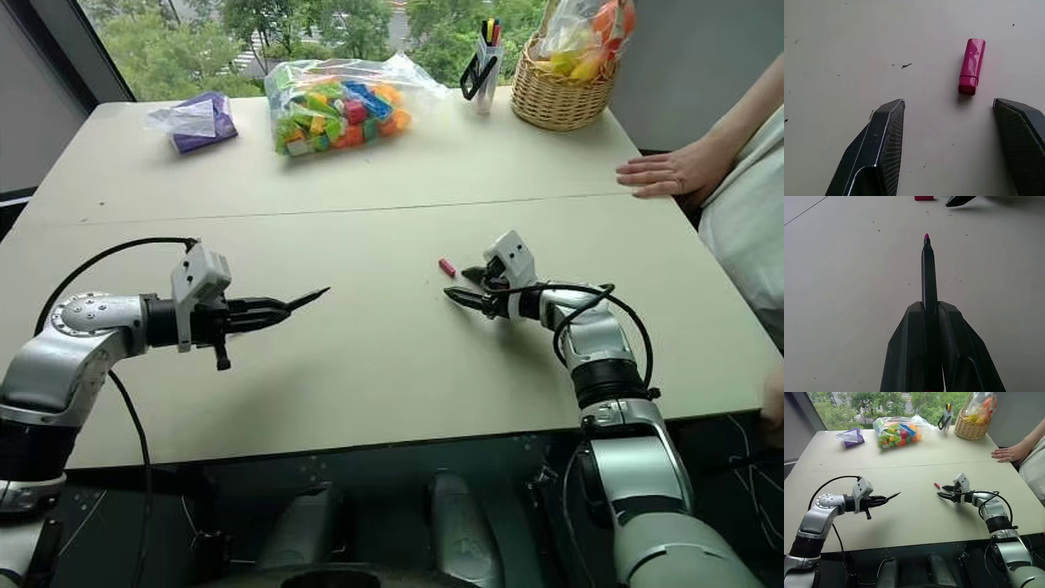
Question: Are the camera and point (887,117) less than 31 millimeters apart? Answer yes or no.
Answer: no

Question: Given 80 millimeters, is point (962,69) nearer the camera than that? Answer yes or no.
Answer: no

Question: Based on this photo, what's the distance between the cap at pixel (971,66) and point (900,189)? A rough figure will do.
Answer: approximately 66 millimeters

Question: Estimate the distance between the camera and point (914,85). A rough figure will do.
Answer: approximately 117 millimeters

